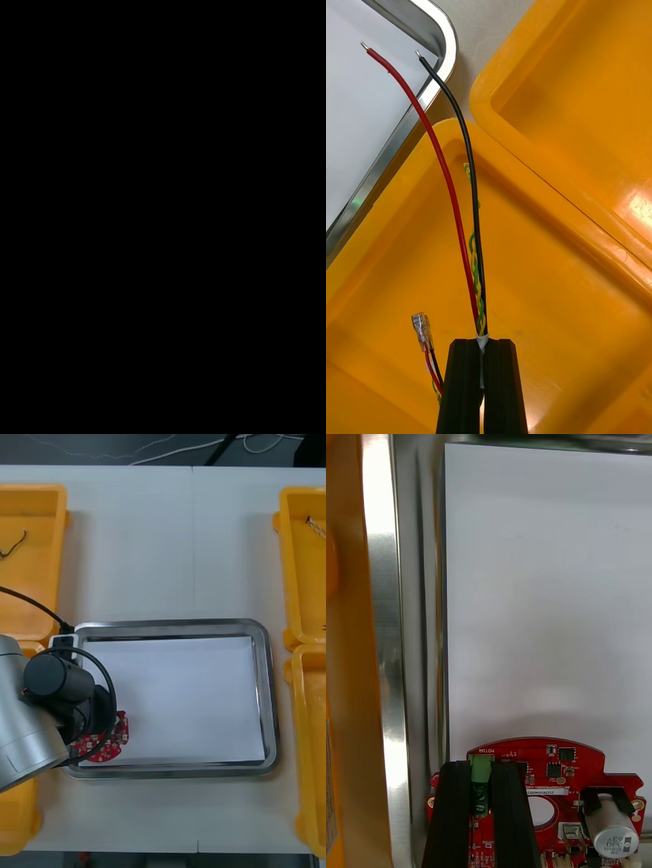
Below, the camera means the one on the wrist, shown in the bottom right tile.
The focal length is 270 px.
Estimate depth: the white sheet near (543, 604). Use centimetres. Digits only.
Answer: 13.2
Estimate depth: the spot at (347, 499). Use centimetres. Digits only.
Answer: 11.5
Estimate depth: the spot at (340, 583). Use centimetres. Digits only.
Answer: 12.2
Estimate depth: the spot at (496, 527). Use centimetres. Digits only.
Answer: 12.2
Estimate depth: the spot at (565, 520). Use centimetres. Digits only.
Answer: 12.3
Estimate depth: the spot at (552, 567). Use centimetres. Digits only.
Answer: 12.8
